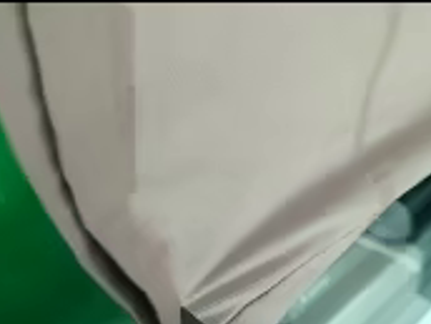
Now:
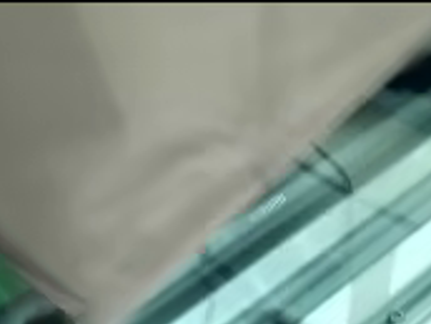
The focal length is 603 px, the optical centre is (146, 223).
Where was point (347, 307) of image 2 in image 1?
out of view
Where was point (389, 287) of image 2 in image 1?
out of view
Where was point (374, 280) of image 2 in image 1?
out of view
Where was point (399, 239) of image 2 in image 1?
out of view
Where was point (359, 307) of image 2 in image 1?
out of view
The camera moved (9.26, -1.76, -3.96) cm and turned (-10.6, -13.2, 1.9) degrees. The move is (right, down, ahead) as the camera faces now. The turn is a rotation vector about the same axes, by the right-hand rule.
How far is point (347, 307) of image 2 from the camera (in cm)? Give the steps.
Match in image 1: out of view, so can't triangulate
Depth by eye ≈ 37.2 cm
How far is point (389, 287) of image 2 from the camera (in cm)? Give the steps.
Match in image 1: out of view, so can't triangulate
Depth by eye ≈ 38.9 cm
